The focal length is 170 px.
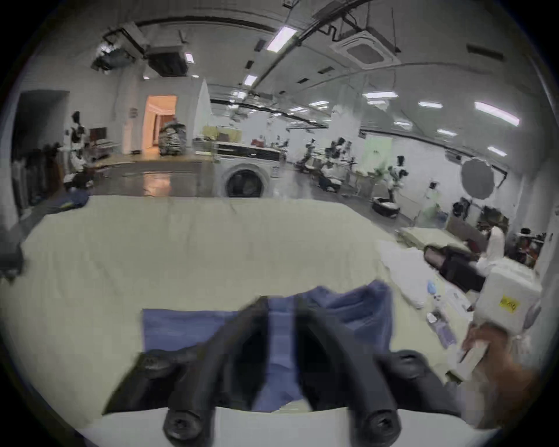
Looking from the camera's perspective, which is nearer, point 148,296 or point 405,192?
point 148,296

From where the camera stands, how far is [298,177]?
18.183 ft

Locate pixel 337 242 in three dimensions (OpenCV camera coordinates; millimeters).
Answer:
(233, 76, 647)

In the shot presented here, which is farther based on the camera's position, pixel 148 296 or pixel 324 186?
pixel 324 186

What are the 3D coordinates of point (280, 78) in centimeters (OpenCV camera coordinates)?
(5.1, -699.8, 596.6)

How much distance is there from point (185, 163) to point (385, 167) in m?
4.856

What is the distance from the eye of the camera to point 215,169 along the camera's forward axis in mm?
1235

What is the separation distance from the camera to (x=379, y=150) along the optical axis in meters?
4.114

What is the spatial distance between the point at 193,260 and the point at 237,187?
1102 mm

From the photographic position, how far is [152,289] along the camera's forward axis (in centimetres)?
28.4

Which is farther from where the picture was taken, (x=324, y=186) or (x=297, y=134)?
(x=297, y=134)

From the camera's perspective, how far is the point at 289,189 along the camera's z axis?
3808 mm

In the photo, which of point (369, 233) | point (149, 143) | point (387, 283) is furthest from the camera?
point (149, 143)

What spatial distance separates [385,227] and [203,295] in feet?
10.739

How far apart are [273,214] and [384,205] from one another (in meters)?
3.573

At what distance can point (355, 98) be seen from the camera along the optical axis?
16.563 ft

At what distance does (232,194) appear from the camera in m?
1.436

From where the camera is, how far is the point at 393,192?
11.031 ft

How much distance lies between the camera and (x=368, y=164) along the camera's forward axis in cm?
455.4

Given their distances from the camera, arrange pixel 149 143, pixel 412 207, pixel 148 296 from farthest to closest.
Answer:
pixel 149 143 > pixel 412 207 > pixel 148 296

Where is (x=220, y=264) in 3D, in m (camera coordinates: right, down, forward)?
(-0.160, 0.108, 0.419)

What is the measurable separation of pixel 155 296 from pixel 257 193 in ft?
4.345

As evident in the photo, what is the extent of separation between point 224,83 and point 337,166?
21.584 ft
